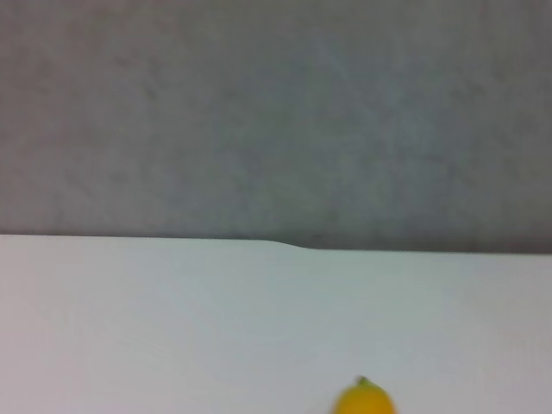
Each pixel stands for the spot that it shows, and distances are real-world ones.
Prompt: What's the spatial distance between the spot at (67, 127) and the spot at (461, 48)?
Response: 390 mm.

Prompt: What's the straight distance from the spot at (457, 122) over to the spot at (407, 43)?
Response: 96 mm.

Prompt: distance between the spot at (335, 56) and the spot at (257, 21)?
Response: 81 mm.

Prompt: I need to know: is the spot at (461, 48) over 660 mm from the camera?
Response: Nope.

Prompt: The spot at (407, 43) — depth?
Response: 508 mm.

Prompt: Depth estimate for the spot at (254, 180), please.
Response: 543 mm.

